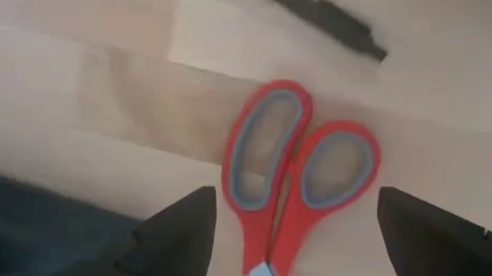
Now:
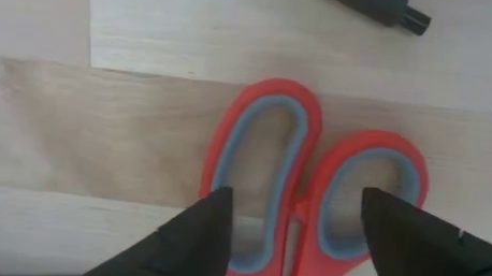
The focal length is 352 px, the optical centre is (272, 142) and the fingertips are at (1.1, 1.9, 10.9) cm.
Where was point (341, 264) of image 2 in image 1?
[315, 212]
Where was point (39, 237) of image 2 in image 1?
[110, 172]
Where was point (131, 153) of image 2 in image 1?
[183, 120]
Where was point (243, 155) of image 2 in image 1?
[256, 129]
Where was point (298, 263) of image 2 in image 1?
[285, 209]
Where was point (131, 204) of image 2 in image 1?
[174, 155]
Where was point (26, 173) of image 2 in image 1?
[112, 125]
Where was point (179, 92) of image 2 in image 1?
[220, 83]
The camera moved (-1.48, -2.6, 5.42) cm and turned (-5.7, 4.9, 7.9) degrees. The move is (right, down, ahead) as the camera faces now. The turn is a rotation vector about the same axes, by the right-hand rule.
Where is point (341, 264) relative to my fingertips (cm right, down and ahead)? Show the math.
Same point in image 1: (315, 212)
Lens distortion: small
With the camera's turn undone = (315, 212) rotated by (5.7, -4.9, -7.9) degrees = (291, 172)
Parallax in y = 172 - 264 = -92 px
Pixels from centre = 172 - 142 = 30 px
Depth = (focal length · move down - pixels from centre · move ahead) / parallax = (352 · (-2.6) - 30 · 5.42) / (-92) = (-915.2 - 162.6) / (-92) = -1077.8 / (-92) = 11.7 cm
Right of the camera = (x - centre x) · depth / focal length = (341 - 272) · 11.7 / 352 = 2.3 cm
Down from the camera = (y - centre y) · depth / focal length = (264 - 142) · 11.7 / 352 = 4.1 cm
Offset = (right, down, depth) - fingertips = (2.3, 4.1, 11.7) - (1.1, 1.9, 10.9) = (1.2, 2.2, 0.8) cm
Between the fingers? no
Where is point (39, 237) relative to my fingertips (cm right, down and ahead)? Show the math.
Same point in image 1: (110, 172)
Lens distortion: small
With the camera's turn undone = (110, 172) rotated by (5.7, -4.9, -7.9) degrees = (77, 162)
Parallax in y = 162 - 237 = -75 px
Pixels from centre = 162 - 142 = 20 px
Depth = (focal length · move down - pixels from centre · move ahead) / parallax = (352 · (-2.6) - 20 · 5.42) / (-75) = (-915.2 - 108.4) / (-75) = -1023.6 / (-75) = 13.6 cm
Right of the camera = (x - centre x) · depth / focal length = (39 - 272) · 13.6 / 352 = -9.0 cm
Down from the camera = (y - centre y) · depth / focal length = (237 - 142) · 13.6 / 352 = 3.7 cm
Offset = (right, down, depth) - fingertips = (-9.0, 3.7, 13.6) - (1.1, 1.9, 10.9) = (-10.1, 1.8, 2.7) cm
Between the fingers? no
